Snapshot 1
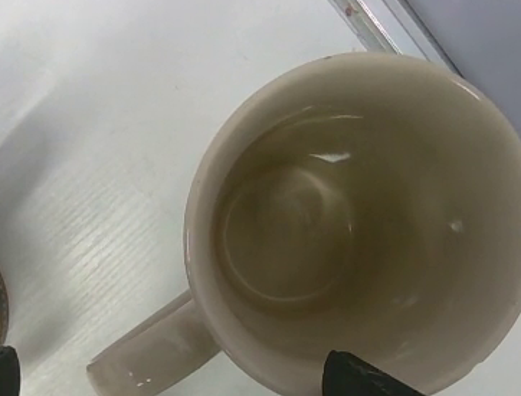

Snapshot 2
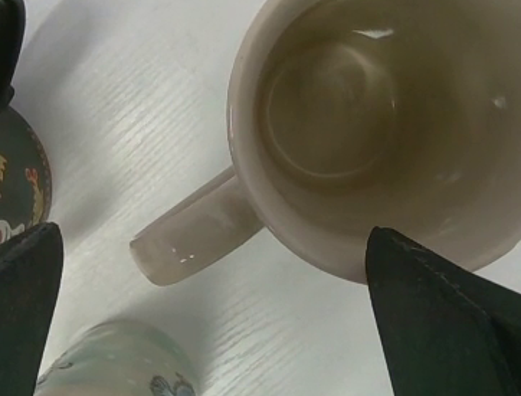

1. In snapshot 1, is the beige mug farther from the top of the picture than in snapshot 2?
yes
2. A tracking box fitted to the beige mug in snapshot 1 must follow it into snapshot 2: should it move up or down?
up
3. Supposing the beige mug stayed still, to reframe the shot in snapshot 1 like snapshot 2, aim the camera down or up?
down
